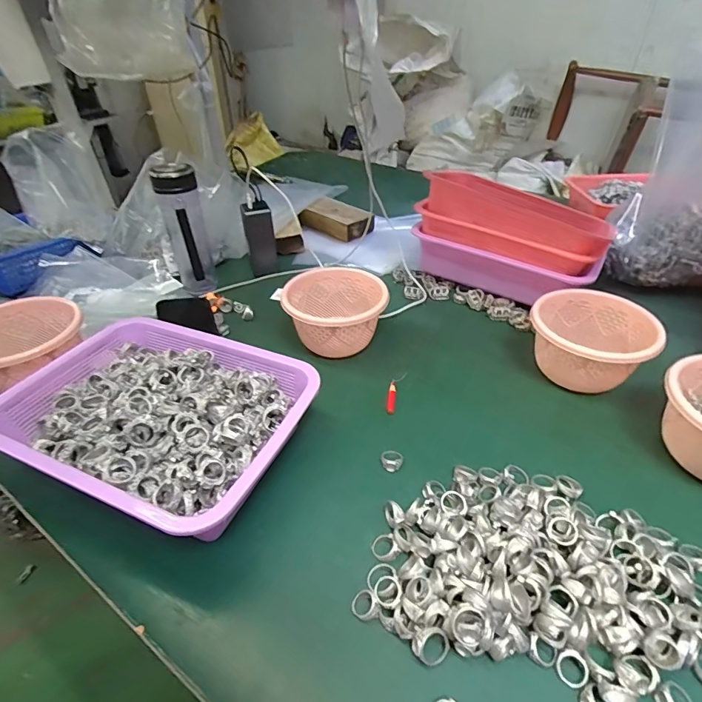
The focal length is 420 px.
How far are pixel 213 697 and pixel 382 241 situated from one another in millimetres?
746

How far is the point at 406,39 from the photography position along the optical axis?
1.751 metres

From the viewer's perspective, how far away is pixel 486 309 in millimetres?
702

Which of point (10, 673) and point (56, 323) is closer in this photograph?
point (56, 323)

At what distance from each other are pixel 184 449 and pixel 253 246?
49.5 centimetres

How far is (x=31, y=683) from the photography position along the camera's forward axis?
2.955ft

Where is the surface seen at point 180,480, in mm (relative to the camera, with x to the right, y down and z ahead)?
(-157, 119, 388)

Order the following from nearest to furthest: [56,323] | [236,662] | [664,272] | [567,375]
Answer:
[236,662], [567,375], [56,323], [664,272]

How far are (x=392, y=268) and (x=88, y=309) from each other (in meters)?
0.543

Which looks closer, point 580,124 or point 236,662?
point 236,662

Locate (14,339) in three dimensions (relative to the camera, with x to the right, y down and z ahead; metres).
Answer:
(-0.458, -0.016, 0.572)

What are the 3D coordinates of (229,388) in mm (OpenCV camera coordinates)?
(-137, 42, 474)

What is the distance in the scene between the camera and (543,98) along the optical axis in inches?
74.11

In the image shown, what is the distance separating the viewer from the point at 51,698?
91.8 centimetres

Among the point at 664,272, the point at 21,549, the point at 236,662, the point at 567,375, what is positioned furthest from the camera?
the point at 21,549

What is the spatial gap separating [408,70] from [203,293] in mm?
1416

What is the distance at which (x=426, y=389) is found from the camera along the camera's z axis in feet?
1.837

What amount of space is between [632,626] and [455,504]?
161mm

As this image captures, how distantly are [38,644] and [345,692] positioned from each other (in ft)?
3.376

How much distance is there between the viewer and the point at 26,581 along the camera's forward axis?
41.57 inches

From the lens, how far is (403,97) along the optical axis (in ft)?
6.250

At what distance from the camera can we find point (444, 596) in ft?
1.145

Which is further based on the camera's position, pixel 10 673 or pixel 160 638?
pixel 10 673
